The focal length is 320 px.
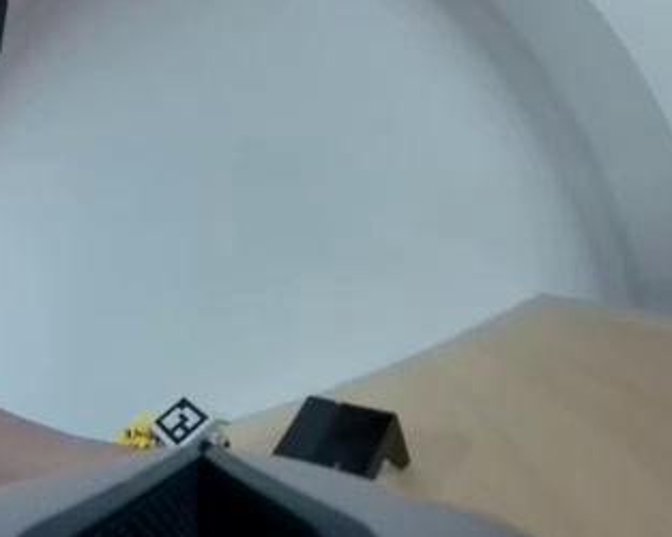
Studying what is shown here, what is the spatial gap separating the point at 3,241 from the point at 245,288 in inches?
35.01

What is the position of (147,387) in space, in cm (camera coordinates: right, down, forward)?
(-49.3, 32.9, 73.6)

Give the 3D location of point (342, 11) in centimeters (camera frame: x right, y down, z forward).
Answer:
(6.3, -61.0, 71.6)

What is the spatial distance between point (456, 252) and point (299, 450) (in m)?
0.549

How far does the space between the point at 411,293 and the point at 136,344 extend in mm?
696

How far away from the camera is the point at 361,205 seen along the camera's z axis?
0.730m

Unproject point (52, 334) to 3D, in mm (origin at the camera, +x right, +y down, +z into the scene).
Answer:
(-851, 196, 720)

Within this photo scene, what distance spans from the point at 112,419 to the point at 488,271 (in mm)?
1067

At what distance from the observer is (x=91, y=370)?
28.74 inches

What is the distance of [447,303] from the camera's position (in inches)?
29.15

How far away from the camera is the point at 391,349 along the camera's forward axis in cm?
73.6

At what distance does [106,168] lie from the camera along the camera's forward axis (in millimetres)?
707

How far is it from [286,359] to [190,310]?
0.265 meters

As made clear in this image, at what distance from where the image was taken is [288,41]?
2.341ft

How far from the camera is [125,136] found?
70.5cm

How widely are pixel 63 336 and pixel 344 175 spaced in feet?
3.009

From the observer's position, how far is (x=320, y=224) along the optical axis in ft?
2.391

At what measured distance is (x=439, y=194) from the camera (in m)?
0.734
